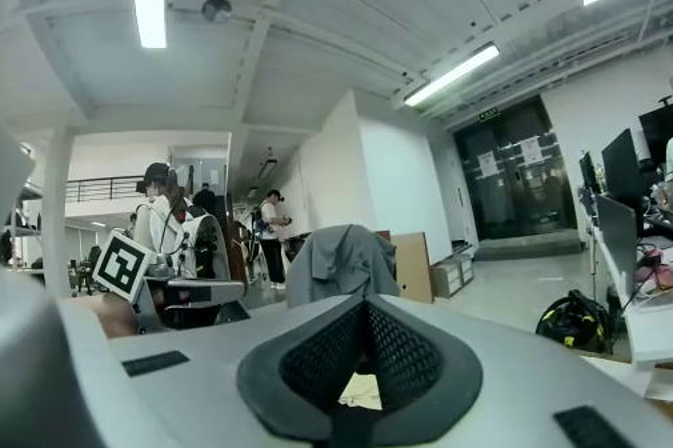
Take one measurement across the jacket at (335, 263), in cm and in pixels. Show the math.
Real size ≈ 51.9 cm
Endpoints: (288, 269), (395, 257)
Apparent size = √((395 - 288)² + (269 - 257)²) = 108 px
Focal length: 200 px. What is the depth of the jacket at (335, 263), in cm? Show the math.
Depth = focal length · real size / apparent size = 200 · 51.9 / 108 = 96.1 cm
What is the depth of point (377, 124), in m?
2.666
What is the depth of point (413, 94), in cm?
221.9
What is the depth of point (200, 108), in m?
2.142
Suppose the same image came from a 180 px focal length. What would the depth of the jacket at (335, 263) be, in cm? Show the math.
Depth = focal length · real size / apparent size = 180 · 51.9 / 108 = 86.5 cm
